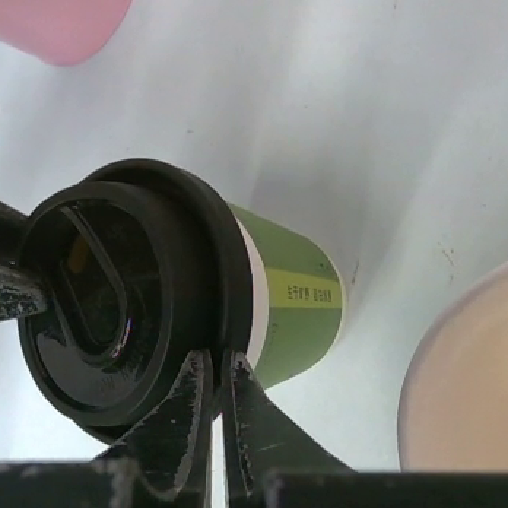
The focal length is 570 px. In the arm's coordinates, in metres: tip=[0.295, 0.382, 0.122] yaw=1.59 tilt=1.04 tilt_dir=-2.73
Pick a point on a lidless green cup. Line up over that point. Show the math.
Lidless green cup: pixel (299, 297)
Spot straight below the gripper: (287, 357)
Offset right in the picture ≈ -0.003 m
Offset up in the picture ≈ 0.019 m
Picture right, in the arm's axes = (cos(yaw), sin(yaw)) = (cos(1.59), sin(1.59)) = (-0.019, 1.000)
Picture up, in the arm's axes = (-sin(yaw), cos(yaw)) = (-1.000, -0.019)
Move = offset right * picture right + offset up * picture up = -0.003 * (-0.019, 1.000) + 0.019 * (-1.000, -0.019) = (-0.019, -0.003) m
Target = tip + move = (0.295, 0.382) + (-0.019, -0.003) = (0.276, 0.379) m
Distance to move = sqrt((-0.019)^2 + (-0.003)^2) = 0.019 m
Lined up already (within 0.02 m)? 0.019 < 0.02, so yes
